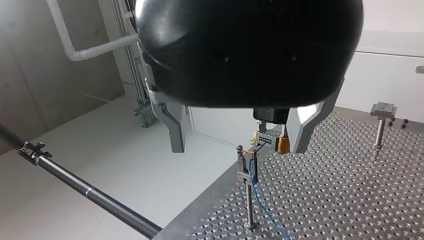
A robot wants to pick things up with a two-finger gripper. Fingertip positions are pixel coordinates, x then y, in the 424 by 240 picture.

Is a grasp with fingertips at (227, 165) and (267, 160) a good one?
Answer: Yes

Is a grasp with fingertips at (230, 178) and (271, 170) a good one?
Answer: No

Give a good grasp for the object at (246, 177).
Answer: [[230, 155], [265, 172]]

